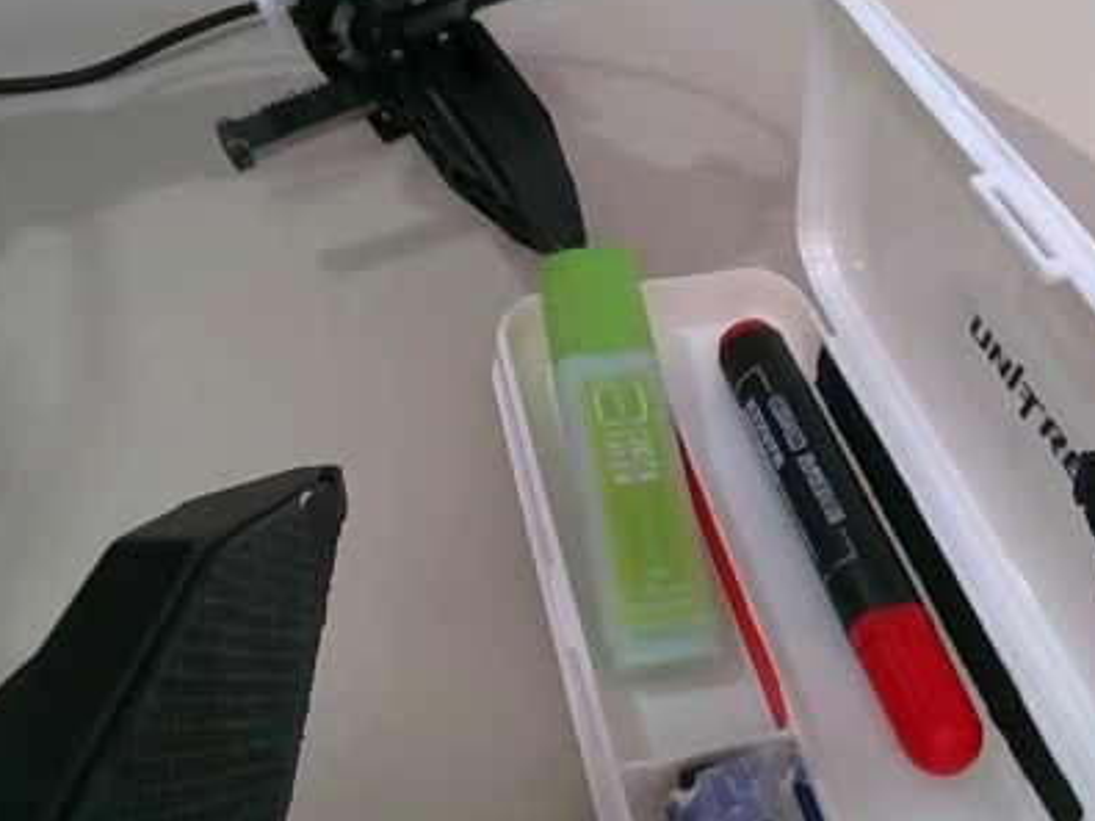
### Sharing only one half of the picture, left or right, which half would mostly show the red marker at (888, 626)?
Options: right | left
right

### Working rightmost-first in the camera view, which should be grasped before the other, the red marker at (888, 626) or the green marker at (637, 521)?
Options: the red marker | the green marker
the red marker

